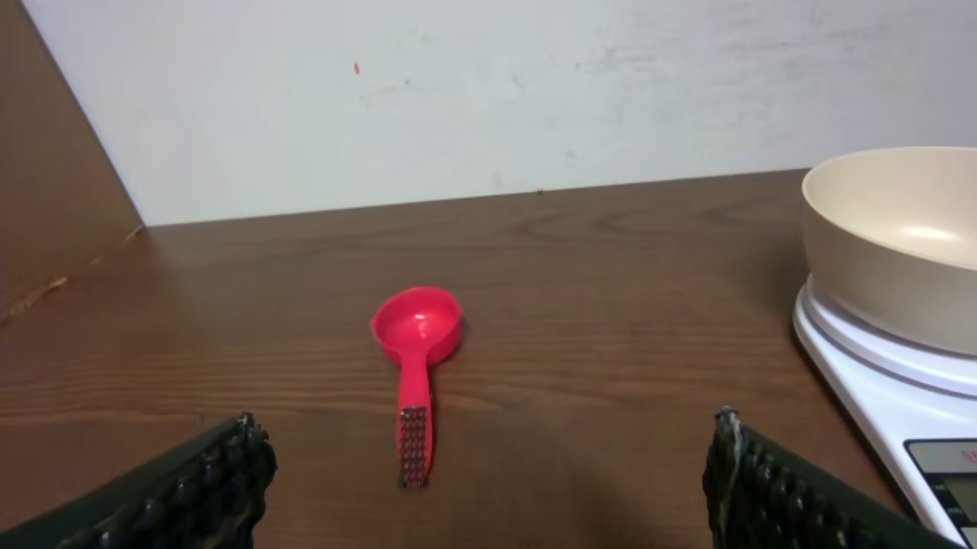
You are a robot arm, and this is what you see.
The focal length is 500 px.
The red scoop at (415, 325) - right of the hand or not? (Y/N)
N
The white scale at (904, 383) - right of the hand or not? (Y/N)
Y
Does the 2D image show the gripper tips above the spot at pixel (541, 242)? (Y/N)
N
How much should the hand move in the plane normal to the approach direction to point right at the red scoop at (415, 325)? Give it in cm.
left 5.9 cm; down 13.1 cm
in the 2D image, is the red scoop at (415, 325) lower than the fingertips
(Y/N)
N
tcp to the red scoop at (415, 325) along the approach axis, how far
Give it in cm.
25.6 cm
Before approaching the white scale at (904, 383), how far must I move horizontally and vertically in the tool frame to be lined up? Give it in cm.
right 22.1 cm; down 9.6 cm
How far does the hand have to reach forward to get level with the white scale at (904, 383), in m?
0.140 m
